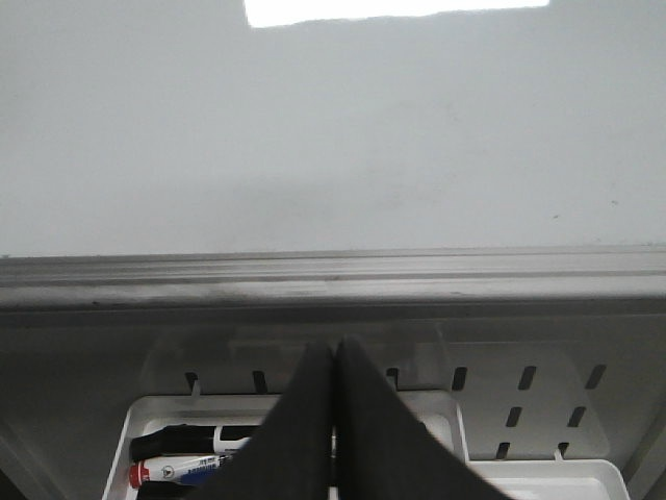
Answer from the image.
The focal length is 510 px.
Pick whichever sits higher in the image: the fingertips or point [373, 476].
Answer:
The fingertips.
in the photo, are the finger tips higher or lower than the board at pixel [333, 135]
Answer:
Lower.
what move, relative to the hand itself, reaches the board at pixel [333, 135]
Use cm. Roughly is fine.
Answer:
0 centimeters to the left, 4 centimeters up, 10 centimeters forward.
